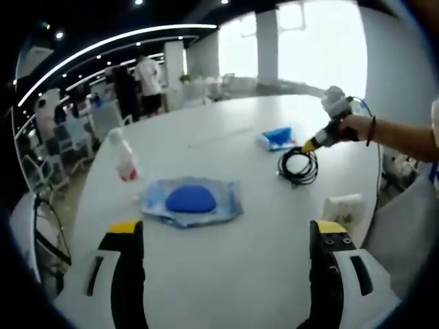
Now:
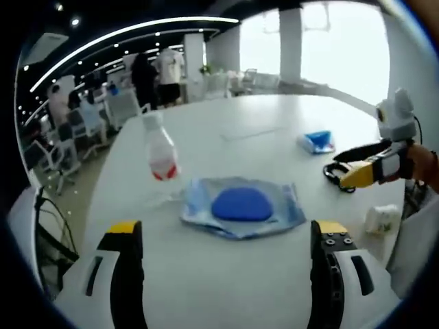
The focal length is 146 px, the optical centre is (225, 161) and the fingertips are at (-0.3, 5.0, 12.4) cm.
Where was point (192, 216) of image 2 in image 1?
[149, 209]
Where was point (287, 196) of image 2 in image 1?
[230, 191]
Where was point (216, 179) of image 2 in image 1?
[171, 180]
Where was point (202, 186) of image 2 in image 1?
[159, 186]
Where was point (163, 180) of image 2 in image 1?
[127, 181]
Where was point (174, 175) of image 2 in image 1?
[135, 176]
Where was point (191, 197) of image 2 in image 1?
[150, 194]
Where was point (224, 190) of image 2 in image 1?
[177, 188]
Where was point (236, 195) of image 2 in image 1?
[185, 192]
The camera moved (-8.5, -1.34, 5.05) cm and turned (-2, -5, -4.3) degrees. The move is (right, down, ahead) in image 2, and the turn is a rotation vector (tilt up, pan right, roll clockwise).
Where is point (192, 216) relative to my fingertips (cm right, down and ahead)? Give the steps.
Match in image 1: (149, 209)
Lens distortion: too large to triangulate
Depth ≈ 23.1 cm
Right of the camera ≈ -5.6 cm
Down from the camera ≈ 9.4 cm
Offset = (right, down, depth) - fingertips = (-5.6, 9.4, 23.1) - (-0.3, 5.0, 12.4) = (-5.3, 4.4, 10.7) cm
Between the fingers? no
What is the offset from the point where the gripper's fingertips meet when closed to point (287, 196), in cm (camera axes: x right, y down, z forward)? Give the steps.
Match in image 1: (230, 191)
Lens distortion: too large to triangulate
Depth ≈ 25.2 cm
Right of the camera ≈ 11.7 cm
Down from the camera ≈ 6.7 cm
Offset = (right, down, depth) - fingertips = (11.7, 6.7, 25.2) - (-0.3, 5.0, 12.4) = (12.0, 1.7, 12.8) cm
Between the fingers? no
